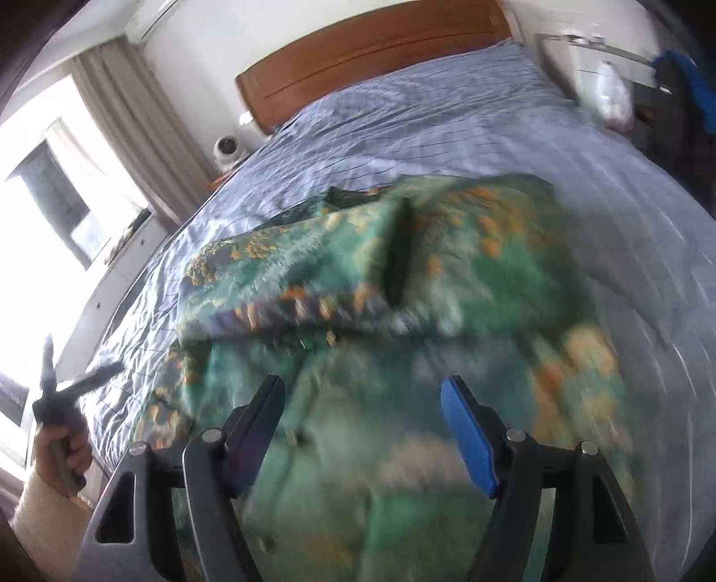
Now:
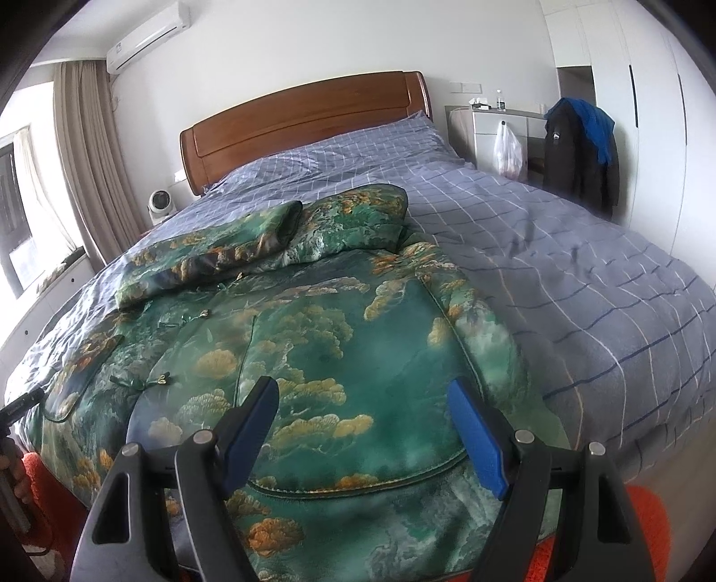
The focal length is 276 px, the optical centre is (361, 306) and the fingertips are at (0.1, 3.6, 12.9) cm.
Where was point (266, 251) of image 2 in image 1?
[369, 313]
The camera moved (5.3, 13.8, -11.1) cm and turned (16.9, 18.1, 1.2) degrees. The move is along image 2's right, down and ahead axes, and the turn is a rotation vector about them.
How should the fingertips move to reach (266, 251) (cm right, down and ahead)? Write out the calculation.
In image 1: (369, 313)
Lens distortion: small
Corrected for the turn = (369, 313) rotated by (-16.9, -18.1, -1.2) degrees = (278, 401)
Parallax in y = 401 - 251 = 150 px
Pixels from centre = 401 - 306 = 95 px
Depth = (focal length * move down - pixels from centre * move ahead) / parallax = (276 * 13.8 - 95 * (-11.1)) / 150 = (3808.8 - (-1054.5)) / 150 = 4863.3 / 150 = 32.4 cm
Right of the camera ≈ -11.8 cm
Down from the camera ≈ -6.9 cm
Offset = (right, down, depth) - fingertips = (-11.8, -6.9, 32.4) - (0.1, 3.6, 12.9) = (-11.9, -10.5, 19.5) cm
Is that point where the fingertips would close? no
